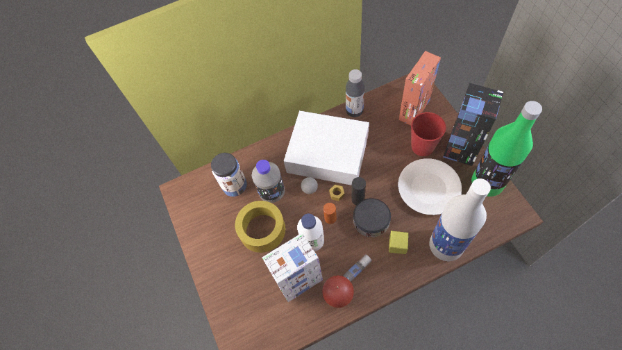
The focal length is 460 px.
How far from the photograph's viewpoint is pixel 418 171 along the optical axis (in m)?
1.104

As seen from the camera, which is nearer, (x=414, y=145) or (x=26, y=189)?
(x=414, y=145)

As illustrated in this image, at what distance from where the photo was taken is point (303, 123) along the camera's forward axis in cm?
112.8

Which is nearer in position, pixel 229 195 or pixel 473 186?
pixel 473 186

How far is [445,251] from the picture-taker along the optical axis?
959 millimetres

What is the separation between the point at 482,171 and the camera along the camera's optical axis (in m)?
1.014

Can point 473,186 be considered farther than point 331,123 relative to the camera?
No

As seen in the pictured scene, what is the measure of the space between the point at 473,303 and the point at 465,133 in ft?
3.184

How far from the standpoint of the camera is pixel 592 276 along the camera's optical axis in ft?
5.752

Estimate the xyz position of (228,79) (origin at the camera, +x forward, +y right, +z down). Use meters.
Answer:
(1.472, -0.266, -0.306)

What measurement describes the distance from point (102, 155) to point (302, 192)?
1.432 meters

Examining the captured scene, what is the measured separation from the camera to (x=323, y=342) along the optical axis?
5.628 feet

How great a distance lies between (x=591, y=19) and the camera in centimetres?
103.7

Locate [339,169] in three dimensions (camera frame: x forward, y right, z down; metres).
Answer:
(1.063, 0.065, -0.014)

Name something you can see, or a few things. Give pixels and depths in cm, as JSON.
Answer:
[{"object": "cylinder", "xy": [330, 213], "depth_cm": 101.5}, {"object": "nut", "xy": [335, 189], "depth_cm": 109.8}, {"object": "box", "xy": [418, 87], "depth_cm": 103.3}]

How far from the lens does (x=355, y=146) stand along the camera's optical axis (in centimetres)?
108.8

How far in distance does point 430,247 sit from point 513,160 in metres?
0.260

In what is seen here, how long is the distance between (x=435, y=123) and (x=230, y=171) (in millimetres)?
493
